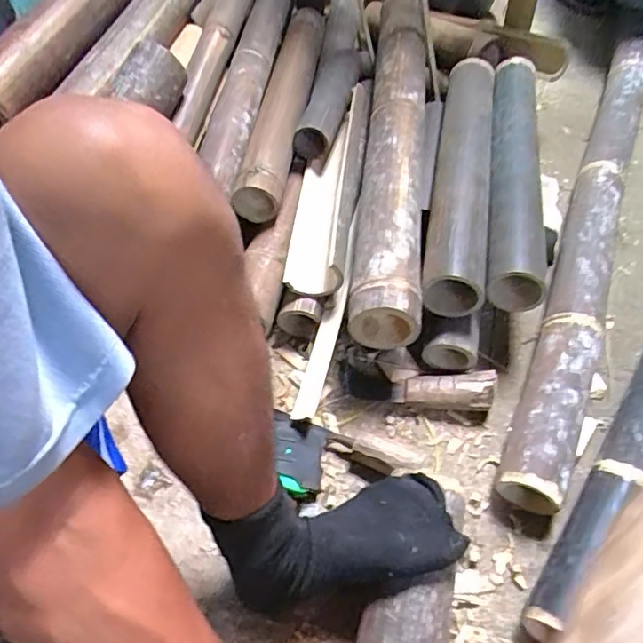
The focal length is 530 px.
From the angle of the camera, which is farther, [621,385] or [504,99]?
[504,99]

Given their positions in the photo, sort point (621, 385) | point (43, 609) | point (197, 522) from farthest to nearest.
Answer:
point (621, 385) > point (197, 522) > point (43, 609)

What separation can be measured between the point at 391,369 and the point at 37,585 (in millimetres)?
497

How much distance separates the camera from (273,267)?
2.364 ft

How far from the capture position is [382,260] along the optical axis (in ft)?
2.068

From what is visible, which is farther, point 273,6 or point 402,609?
point 273,6

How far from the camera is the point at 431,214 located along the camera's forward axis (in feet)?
2.363

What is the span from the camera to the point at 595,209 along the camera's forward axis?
77.6 cm

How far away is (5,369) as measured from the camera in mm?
233

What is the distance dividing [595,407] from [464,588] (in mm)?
287

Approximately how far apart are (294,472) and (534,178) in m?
0.494

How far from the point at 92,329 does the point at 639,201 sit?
0.917m

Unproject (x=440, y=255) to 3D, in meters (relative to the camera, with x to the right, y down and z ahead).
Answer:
(0.144, -0.080, 0.647)

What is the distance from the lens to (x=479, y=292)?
626mm

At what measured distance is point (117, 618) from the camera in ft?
0.973

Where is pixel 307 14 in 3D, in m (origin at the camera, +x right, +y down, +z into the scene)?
(-0.027, -0.606, 1.052)

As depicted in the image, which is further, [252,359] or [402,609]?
[402,609]

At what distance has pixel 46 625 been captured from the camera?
285 millimetres

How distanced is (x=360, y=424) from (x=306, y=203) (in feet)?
1.250

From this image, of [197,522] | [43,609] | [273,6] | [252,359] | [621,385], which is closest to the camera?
[43,609]

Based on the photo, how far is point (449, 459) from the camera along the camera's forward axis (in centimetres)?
63.5

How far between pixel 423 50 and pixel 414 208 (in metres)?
0.466

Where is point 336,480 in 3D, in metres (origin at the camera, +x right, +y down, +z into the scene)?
(0.017, 0.187, 0.624)
